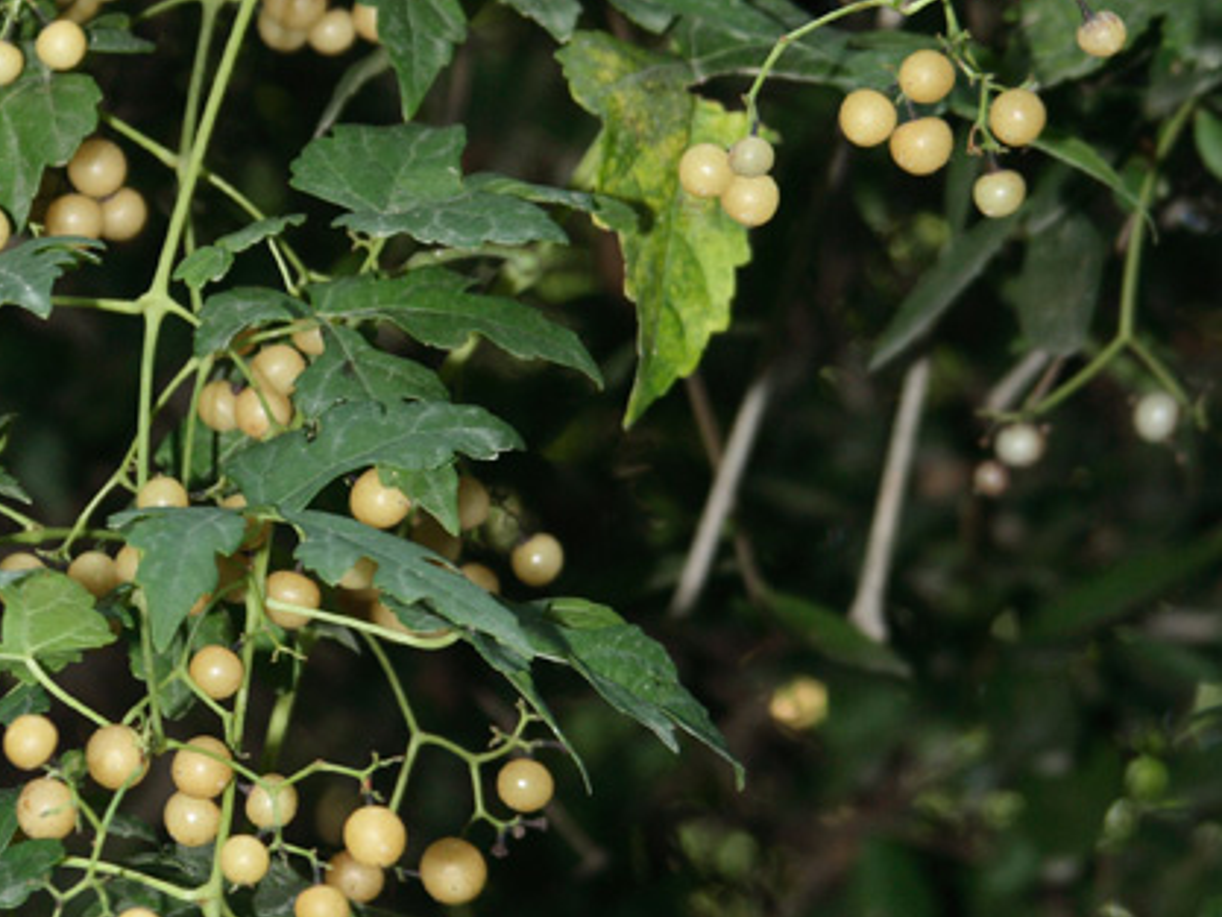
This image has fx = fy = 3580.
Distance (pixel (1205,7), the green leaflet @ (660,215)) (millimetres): 93
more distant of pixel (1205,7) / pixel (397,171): pixel (1205,7)
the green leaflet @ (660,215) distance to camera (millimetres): 436
